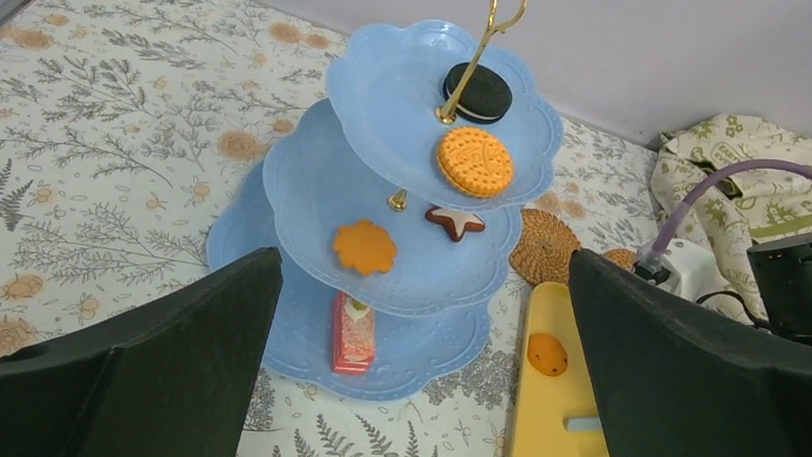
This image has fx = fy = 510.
Prompt: Where the black sandwich cookie at x=484, y=102 currently is, that's where the round orange biscuit at x=473, y=158 should go; what's the move in the camera's left/right, up/down and forward/back directions? I need it in centimeters. Count right and up and forward as positive.
Response: [+0.9, +3.9, +3.2]

Prompt: Would the gripper, opening to 2 centimeters, be too small for the round orange biscuit? Yes or no?
Response: yes

